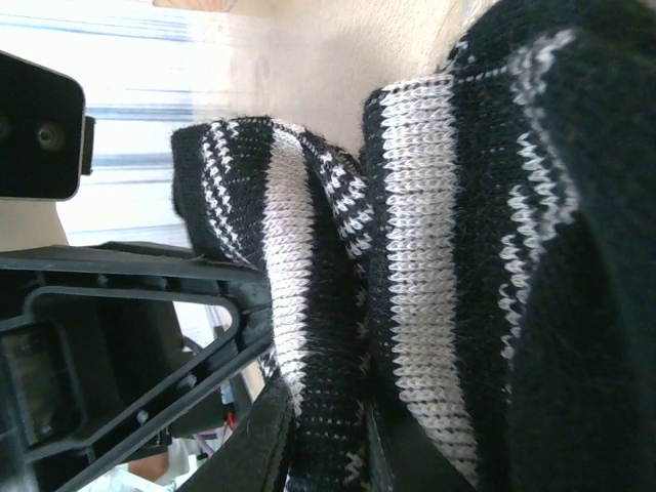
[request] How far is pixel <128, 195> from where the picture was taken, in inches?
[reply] 24.3 inches or so.
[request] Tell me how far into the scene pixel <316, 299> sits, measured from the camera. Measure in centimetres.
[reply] It's 8.3 centimetres away.
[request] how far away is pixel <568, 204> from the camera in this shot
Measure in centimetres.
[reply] Somewhere near 6.1 centimetres.
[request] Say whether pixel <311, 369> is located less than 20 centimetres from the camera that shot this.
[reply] Yes.
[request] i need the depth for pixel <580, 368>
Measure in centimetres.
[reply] Somewhere near 6.3 centimetres.
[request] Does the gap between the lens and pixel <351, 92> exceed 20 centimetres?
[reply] No.
